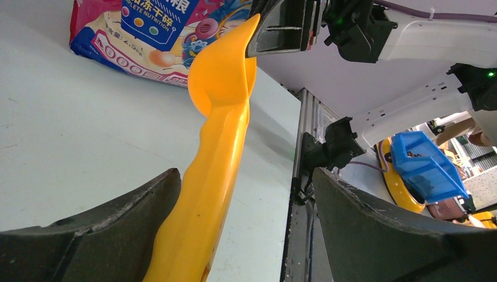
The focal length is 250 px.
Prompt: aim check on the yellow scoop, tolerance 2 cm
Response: no

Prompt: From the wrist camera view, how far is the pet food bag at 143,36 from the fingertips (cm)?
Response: 28.7 cm

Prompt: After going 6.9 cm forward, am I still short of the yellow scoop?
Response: no

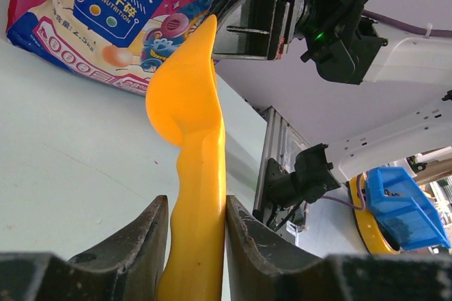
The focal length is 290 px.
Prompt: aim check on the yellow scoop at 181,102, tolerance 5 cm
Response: yes

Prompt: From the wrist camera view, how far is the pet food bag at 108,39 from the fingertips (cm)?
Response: 27.1 cm

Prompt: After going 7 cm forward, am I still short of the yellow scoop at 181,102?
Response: no

